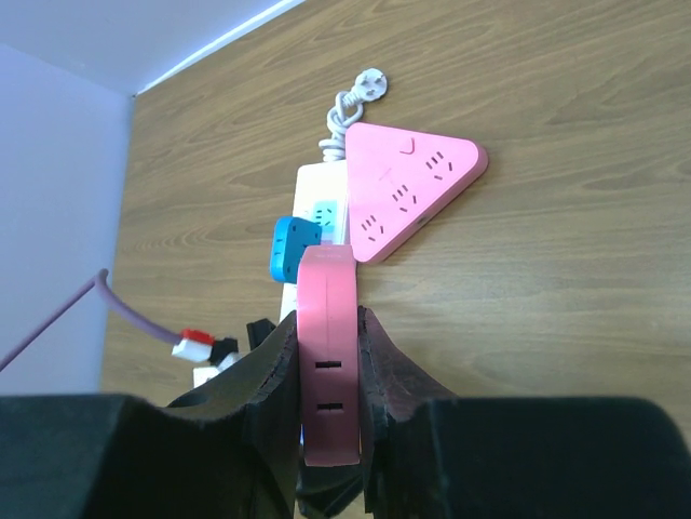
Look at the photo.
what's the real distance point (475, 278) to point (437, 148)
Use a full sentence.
The Euclidean distance from point (475, 278) to point (437, 148) measures 4.6 in.
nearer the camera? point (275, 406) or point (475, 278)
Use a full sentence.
Checking point (275, 406) against point (475, 278), the one with less depth is point (275, 406).
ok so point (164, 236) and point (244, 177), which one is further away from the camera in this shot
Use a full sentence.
Between point (164, 236) and point (244, 177), the object deeper in the scene is point (164, 236).
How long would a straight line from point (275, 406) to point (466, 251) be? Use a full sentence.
The direct distance between point (275, 406) and point (466, 251) works out to 12.5 in.
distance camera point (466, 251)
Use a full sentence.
Point (466, 251) lies at roughly 14.7 in from the camera.
